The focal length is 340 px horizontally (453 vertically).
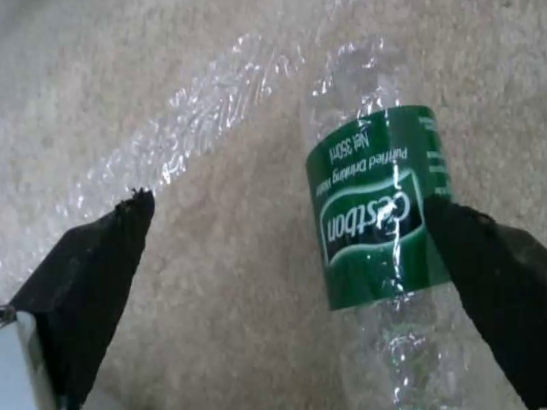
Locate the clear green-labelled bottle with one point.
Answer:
[373,211]

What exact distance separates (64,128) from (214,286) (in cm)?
16.5

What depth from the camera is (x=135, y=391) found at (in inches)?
7.59

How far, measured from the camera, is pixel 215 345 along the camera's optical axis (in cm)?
18.7

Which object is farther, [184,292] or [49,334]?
[184,292]

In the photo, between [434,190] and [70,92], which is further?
[70,92]

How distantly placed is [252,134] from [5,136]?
22.1 cm

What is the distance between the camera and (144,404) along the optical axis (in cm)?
19.0

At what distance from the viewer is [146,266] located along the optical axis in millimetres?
209

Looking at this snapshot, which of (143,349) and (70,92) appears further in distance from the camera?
(70,92)

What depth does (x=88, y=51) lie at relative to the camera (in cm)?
26.9

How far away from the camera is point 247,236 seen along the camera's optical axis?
0.645 feet

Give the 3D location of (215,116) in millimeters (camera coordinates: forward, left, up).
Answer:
(221, 38, 44)

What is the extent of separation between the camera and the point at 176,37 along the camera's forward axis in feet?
0.810

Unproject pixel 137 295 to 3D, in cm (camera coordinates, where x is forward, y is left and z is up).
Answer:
(20.6, 8.5, -4.3)

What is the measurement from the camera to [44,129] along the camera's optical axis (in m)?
0.262

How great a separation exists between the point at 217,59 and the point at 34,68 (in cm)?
17.6

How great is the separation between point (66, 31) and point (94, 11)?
2.9 cm
